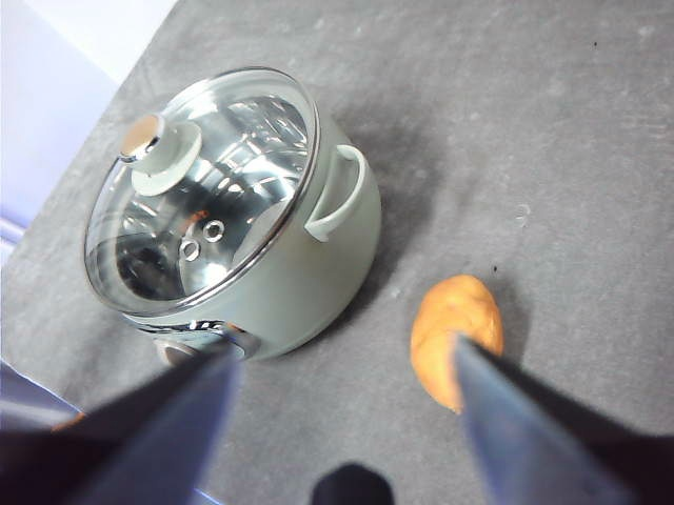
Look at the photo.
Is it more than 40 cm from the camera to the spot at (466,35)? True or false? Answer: true
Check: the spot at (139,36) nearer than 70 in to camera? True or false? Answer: true
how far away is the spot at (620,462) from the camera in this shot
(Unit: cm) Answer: Looking through the camera, the spot at (620,462) is about 7 cm away.
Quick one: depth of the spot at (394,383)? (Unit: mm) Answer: The distance from the camera to the spot at (394,383) is 383 mm.
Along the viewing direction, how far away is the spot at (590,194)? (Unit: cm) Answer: From the viewpoint of this photo, the spot at (590,194) is 38 cm away.
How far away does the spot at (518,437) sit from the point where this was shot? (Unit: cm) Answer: The spot at (518,437) has a depth from the camera of 10 cm.
